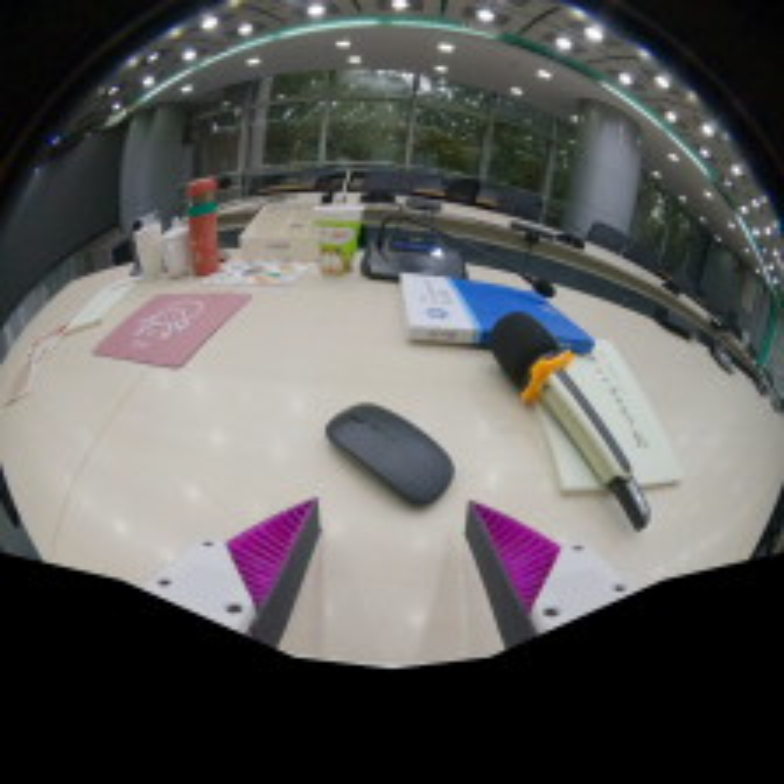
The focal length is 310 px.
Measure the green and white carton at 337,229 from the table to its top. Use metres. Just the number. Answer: 0.135
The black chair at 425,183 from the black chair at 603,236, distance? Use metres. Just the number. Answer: 2.706
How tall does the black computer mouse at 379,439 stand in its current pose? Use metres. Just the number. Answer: 0.026
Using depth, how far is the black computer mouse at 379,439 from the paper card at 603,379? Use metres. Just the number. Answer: 0.339
